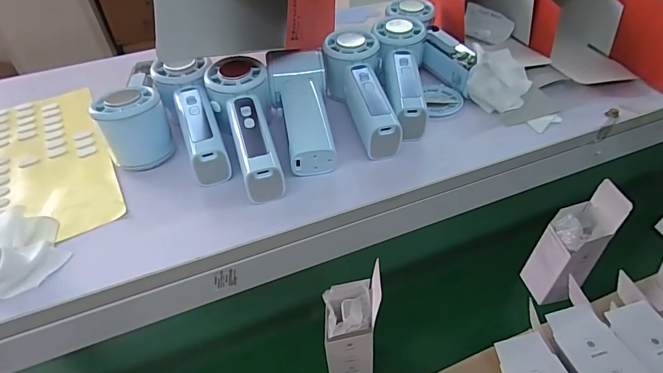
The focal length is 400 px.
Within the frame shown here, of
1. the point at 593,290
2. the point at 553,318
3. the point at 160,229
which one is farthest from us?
the point at 593,290

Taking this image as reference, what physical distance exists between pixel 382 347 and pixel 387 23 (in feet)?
2.292

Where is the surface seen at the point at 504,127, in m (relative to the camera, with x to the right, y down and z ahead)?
(0.171, -0.059, 0.398)

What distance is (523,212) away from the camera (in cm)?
78.3

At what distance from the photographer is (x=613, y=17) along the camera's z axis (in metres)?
0.449

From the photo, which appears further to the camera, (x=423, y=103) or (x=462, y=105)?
(x=462, y=105)

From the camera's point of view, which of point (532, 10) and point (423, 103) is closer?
point (423, 103)

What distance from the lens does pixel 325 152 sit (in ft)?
1.121

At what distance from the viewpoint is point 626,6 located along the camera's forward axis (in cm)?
43.1

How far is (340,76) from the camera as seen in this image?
41.2 centimetres

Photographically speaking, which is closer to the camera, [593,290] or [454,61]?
[454,61]

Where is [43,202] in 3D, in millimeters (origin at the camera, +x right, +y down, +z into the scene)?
(-243, 14, 336)

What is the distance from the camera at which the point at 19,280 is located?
0.276 m

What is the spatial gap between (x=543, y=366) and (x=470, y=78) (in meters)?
0.345

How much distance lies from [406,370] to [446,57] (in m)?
0.700

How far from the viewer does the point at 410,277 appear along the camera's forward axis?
0.888 m

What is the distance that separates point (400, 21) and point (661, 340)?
49.1 centimetres

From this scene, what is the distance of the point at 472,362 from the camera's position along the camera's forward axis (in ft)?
2.063

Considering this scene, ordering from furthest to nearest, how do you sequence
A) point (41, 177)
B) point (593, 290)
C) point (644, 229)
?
1. point (593, 290)
2. point (644, 229)
3. point (41, 177)

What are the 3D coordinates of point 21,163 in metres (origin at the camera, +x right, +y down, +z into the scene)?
(-0.299, -0.023, 0.384)

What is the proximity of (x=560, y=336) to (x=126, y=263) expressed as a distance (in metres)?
0.505

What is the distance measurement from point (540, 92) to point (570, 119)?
4.7 centimetres

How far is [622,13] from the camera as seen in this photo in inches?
17.22
